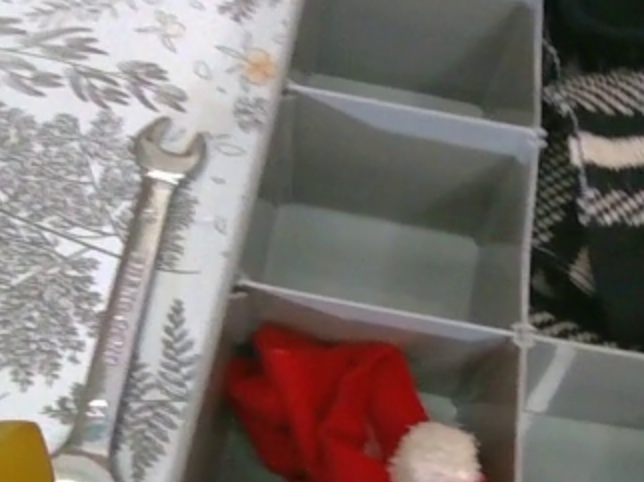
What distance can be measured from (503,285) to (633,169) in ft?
0.166

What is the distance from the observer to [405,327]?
206 mm

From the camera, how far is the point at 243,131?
12.15 inches

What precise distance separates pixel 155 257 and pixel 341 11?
0.362 ft

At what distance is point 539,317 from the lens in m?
0.222

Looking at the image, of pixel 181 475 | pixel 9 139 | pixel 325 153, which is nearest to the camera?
pixel 181 475

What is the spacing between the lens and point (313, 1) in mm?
250

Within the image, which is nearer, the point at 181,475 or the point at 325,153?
the point at 181,475

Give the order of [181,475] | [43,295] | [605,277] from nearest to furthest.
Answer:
[181,475]
[605,277]
[43,295]

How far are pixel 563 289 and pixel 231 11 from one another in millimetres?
191

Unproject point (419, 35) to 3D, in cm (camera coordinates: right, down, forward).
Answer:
(3.6, -7.6, 28.0)

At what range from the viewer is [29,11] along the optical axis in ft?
1.063

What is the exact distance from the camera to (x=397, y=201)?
0.898 feet

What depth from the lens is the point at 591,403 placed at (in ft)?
0.801

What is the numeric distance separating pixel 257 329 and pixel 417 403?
0.161 ft

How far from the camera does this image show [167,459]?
260 mm

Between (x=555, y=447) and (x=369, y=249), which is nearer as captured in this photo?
(x=555, y=447)

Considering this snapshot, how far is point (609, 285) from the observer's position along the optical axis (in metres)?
0.204

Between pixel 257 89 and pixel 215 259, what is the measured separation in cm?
7.5

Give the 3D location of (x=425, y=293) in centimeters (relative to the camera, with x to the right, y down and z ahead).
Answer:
(3.8, 1.8, 28.2)

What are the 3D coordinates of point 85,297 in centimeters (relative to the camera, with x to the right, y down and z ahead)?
(-8.1, 1.9, 27.9)

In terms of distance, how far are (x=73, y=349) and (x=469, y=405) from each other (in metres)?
0.132
